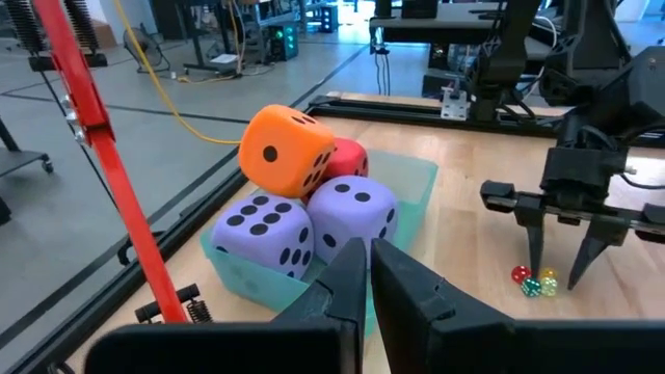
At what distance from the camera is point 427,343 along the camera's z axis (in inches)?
2.37

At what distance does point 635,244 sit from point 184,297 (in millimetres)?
488

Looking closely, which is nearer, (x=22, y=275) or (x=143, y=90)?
(x=22, y=275)

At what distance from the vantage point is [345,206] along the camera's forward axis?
335mm

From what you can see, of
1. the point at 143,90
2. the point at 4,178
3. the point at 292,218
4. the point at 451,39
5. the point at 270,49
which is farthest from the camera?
the point at 270,49

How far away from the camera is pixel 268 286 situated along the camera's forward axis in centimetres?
30.6

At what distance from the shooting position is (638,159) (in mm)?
562

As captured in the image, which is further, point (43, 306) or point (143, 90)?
point (143, 90)

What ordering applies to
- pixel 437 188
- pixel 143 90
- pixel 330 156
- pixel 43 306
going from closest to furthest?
pixel 330 156 → pixel 437 188 → pixel 43 306 → pixel 143 90

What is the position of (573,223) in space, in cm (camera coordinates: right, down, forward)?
(25.5, 3.5, 35.8)

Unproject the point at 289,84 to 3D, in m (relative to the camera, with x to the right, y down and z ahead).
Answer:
(-0.526, -1.221, 3.863)

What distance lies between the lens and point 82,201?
80.75 inches

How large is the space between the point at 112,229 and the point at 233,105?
71.81 inches

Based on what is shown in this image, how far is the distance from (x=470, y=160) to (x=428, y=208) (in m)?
0.167

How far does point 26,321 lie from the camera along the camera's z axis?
1346 millimetres

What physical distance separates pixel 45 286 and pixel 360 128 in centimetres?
167.1

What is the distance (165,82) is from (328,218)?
446.4 centimetres

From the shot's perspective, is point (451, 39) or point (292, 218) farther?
point (451, 39)

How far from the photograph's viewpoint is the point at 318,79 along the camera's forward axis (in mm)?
4001

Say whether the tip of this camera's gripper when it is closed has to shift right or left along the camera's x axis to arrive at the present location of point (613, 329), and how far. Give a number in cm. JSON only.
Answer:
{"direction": "right", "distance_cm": 1.9}

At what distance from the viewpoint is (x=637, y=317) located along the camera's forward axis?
0.315 metres

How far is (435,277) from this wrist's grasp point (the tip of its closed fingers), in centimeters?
3.6

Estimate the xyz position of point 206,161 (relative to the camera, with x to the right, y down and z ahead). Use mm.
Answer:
(-936, -213, 2439)

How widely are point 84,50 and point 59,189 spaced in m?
2.582

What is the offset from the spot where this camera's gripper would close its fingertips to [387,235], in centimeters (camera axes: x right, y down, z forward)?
(4.6, 2.9, 25.2)

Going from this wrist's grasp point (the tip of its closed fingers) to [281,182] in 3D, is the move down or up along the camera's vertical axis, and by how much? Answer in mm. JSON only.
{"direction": "up", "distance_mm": 28}

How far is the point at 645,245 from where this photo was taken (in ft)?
1.291
